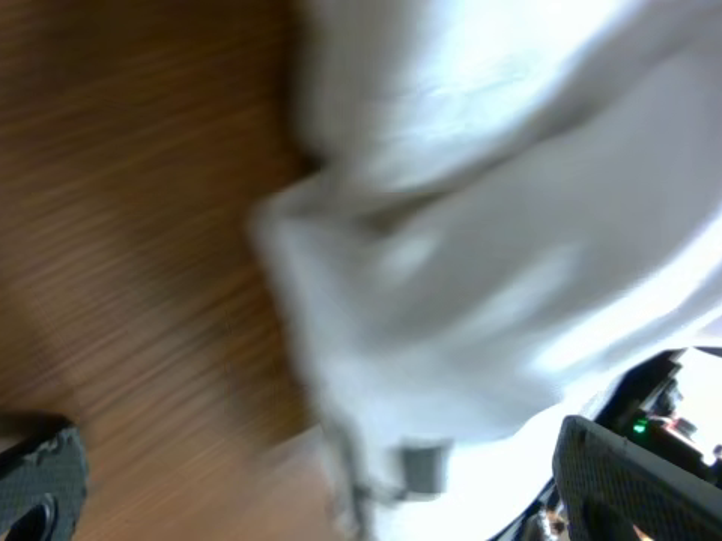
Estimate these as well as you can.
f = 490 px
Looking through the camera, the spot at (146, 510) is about twelve centimetres away.
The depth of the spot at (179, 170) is eight centimetres.
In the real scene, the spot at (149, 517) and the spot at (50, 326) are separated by seven centimetres, point to point.
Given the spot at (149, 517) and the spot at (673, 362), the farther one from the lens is the spot at (673, 362).
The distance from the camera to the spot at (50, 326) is eight centimetres.
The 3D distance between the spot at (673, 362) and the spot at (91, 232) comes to fifty-four centimetres.
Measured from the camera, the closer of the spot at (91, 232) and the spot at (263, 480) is the spot at (91, 232).
